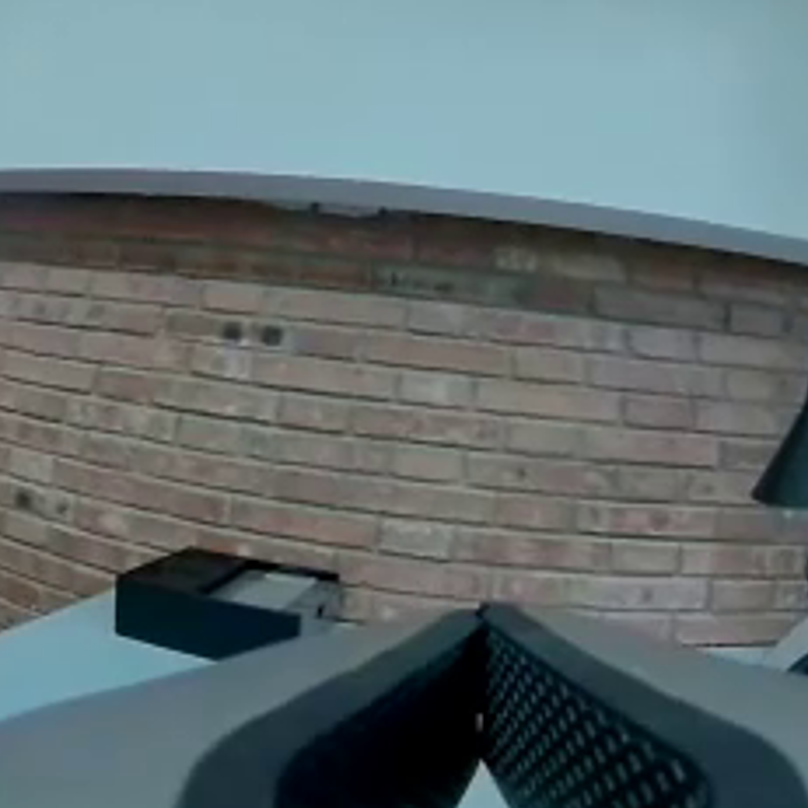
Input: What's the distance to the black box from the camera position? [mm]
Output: Around 548 millimeters.
